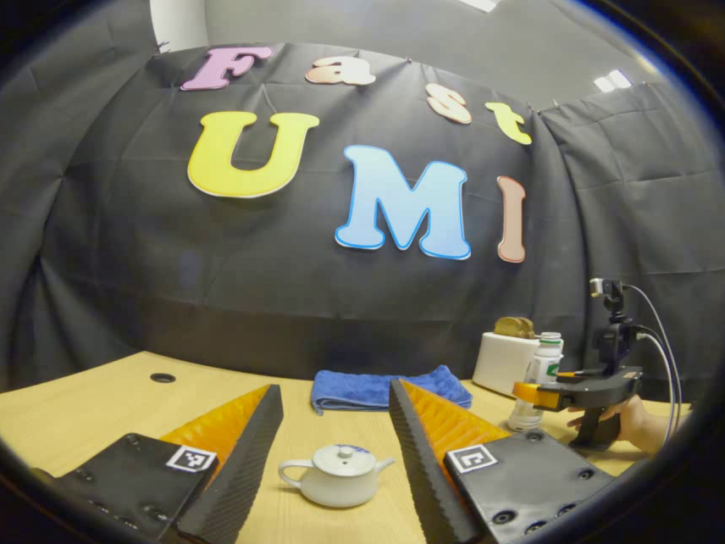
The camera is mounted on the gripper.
point column 408, row 367 z-depth: 68 centimetres
measured depth of point column 496, row 261: 77 centimetres
point column 289, row 350 or point column 389, row 439 in front: Point column 389, row 439
camera depth of point column 118, row 278: 51 centimetres
distance camera to point column 564, row 278: 83 centimetres
sensor-to-point column 250, row 259 distance: 62 centimetres
point column 250, row 259 ↔ point column 289, row 350 distance: 27 centimetres
